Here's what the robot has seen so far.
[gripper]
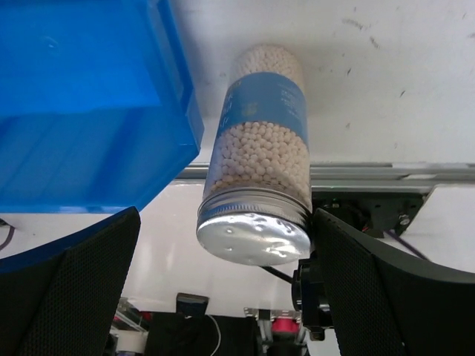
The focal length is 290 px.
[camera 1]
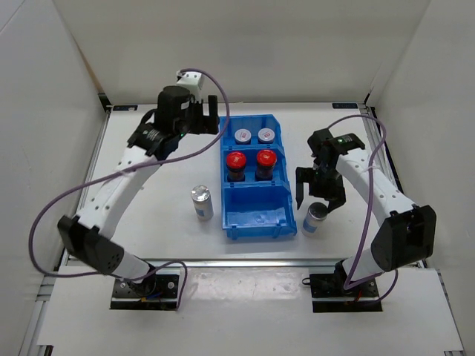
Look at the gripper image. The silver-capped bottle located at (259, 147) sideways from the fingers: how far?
Right 1.7 centimeters
